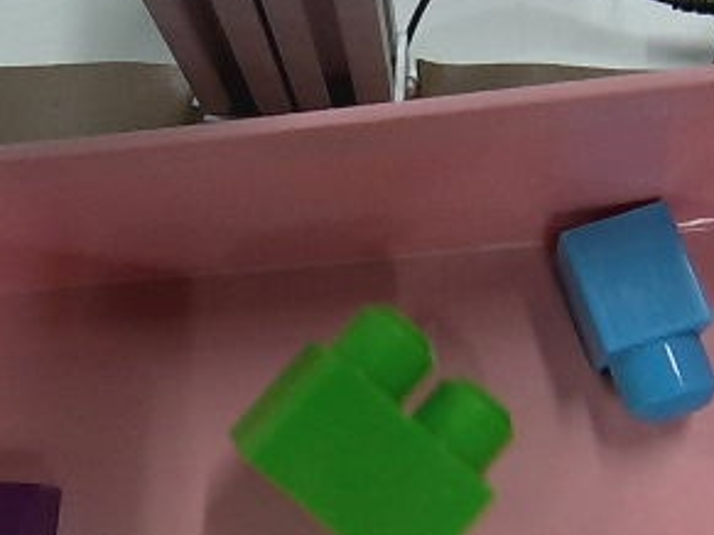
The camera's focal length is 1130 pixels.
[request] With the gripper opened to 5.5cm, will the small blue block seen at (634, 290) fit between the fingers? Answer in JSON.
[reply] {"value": true}
